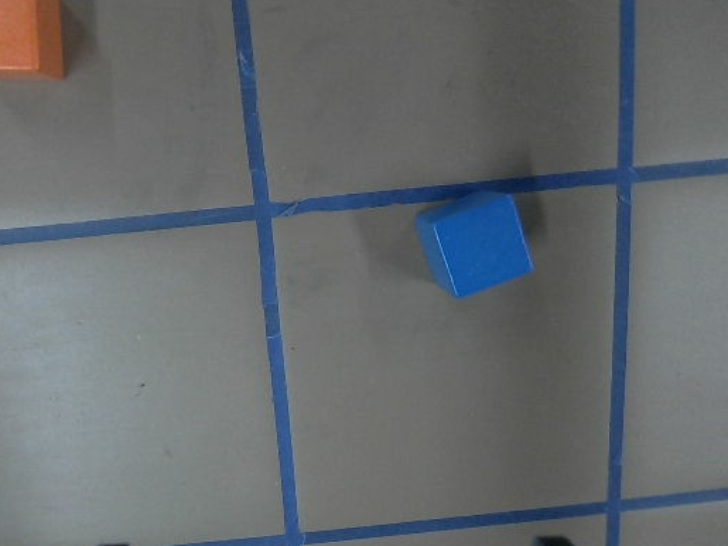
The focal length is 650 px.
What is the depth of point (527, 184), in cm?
42.6
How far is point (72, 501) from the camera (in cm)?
46.7
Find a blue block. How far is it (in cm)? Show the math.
Pixel: (471, 236)
Opposite edges: (429, 260), (520, 226)
Size in the image = sqrt((520 - 429)^2 + (260 - 226)^2) = 97 px
Physical size ≈ 5.7 cm
Depth = focal length * physical size / size in the image = 650 * 5.7 / 97 = 38.2 cm
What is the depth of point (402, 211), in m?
0.427
